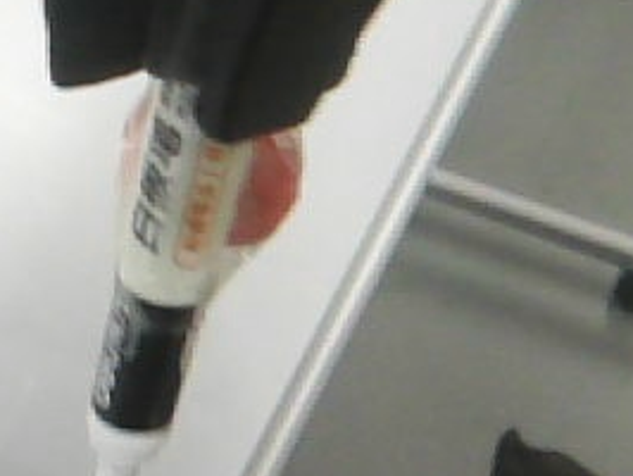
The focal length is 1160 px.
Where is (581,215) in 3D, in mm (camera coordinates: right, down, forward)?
(291, -25, 1330)

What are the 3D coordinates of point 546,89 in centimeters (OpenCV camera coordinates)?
(26.9, -17.5, 141.9)

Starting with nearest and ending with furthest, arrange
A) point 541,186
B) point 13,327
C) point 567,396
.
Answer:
point 13,327
point 567,396
point 541,186

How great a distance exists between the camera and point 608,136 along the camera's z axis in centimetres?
138.2

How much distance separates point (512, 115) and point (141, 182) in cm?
126.8

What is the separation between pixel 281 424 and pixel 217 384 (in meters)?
0.039

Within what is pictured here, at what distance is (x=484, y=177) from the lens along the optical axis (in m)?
1.359

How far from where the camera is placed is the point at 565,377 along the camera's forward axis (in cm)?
122.5

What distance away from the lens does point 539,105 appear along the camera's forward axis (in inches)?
55.42

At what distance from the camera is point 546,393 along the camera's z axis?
3.991ft

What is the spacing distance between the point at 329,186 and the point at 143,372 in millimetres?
320

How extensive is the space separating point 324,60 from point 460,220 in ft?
3.892

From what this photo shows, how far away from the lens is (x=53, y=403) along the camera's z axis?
15.78 inches

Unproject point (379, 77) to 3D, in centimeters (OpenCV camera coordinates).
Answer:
(2.7, -7.1, 52.0)

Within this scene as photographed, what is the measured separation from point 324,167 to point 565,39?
3.371 feet

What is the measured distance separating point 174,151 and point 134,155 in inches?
0.45

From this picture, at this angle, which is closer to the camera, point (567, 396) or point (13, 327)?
point (13, 327)

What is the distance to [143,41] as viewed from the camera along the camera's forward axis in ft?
0.485

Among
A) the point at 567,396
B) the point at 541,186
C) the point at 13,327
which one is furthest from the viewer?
the point at 541,186

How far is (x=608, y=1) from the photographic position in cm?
148.6

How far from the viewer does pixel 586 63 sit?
143.8cm
